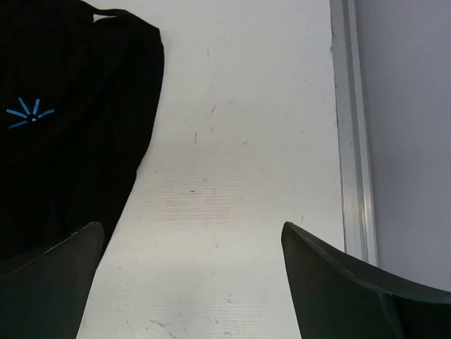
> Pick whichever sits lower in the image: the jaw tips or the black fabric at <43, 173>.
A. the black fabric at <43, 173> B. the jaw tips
B
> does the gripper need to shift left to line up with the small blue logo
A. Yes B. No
A
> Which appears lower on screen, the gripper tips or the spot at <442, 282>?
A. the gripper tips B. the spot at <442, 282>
B
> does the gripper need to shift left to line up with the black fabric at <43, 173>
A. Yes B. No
A
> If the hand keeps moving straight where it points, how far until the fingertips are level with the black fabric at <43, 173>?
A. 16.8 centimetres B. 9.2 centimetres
A
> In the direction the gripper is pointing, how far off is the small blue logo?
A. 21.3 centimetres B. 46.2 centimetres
A
